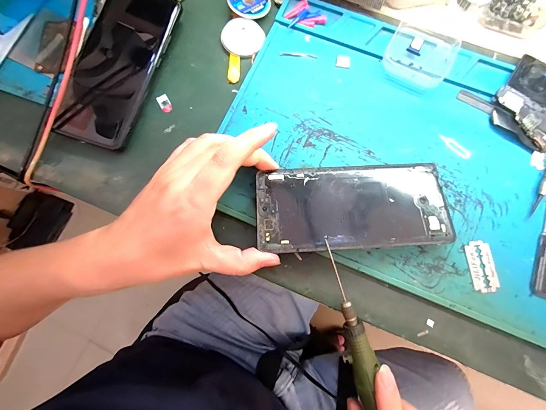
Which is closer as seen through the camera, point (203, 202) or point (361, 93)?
point (203, 202)

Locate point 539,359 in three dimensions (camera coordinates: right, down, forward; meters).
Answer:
(0.215, 0.124, 0.210)

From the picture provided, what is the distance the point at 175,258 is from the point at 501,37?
390 mm

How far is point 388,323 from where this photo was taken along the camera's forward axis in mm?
224

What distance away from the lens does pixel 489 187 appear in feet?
0.777

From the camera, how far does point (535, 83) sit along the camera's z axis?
0.245 metres

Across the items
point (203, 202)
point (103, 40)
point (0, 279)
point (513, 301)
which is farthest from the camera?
point (103, 40)

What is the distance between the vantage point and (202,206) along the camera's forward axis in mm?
190

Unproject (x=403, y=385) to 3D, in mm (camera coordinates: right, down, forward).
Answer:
(233, 318, 479)

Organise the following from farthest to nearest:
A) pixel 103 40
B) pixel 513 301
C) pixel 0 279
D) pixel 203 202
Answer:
pixel 103 40
pixel 0 279
pixel 513 301
pixel 203 202

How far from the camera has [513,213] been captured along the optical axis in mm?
230

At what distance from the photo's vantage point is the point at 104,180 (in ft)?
0.869

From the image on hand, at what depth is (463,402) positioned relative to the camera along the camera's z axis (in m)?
0.472

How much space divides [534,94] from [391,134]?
0.477 ft

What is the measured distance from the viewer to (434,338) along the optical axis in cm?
21.8

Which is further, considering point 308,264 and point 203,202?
point 308,264

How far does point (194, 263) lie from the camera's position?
0.214 m

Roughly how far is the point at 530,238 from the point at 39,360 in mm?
1356

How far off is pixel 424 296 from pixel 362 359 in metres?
0.074

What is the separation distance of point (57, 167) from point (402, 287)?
33.6 cm

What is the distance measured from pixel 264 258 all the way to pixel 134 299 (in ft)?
3.704

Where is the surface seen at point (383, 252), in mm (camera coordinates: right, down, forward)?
(98, 41, 233)

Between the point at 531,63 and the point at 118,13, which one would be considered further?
the point at 118,13
